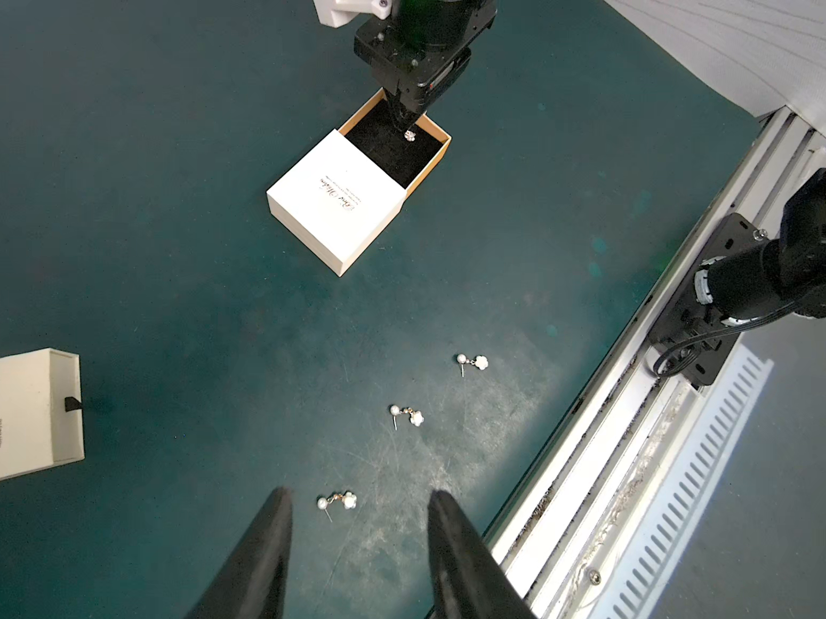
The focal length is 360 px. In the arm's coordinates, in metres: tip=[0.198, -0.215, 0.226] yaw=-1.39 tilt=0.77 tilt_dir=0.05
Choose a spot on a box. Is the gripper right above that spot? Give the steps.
Box: at (337, 198)
Spot straight below the gripper: (329, 453)
Gap right in the picture ≈ 0.001 m
Gap up in the picture ≈ 0.203 m
Picture right, in the arm's axes = (cos(yaw), sin(yaw)) = (cos(-1.39), sin(-1.39)) = (0.180, -0.984)
Picture up, in the arm's axes = (-sin(yaw), cos(yaw)) = (0.984, 0.180)
Move = gap right × picture right + gap up × picture up = 0.001 × (0.180, -0.984) + 0.203 × (0.984, 0.180) = (0.200, 0.036) m
Goal = tip + move = (0.198, -0.215) + (0.200, 0.036) = (0.398, -0.179) m
Distance to move = √(0.200² + 0.036²) = 0.203 m
Lined up (within 0.02 m)? 0.203 ≥ 0.02, so no
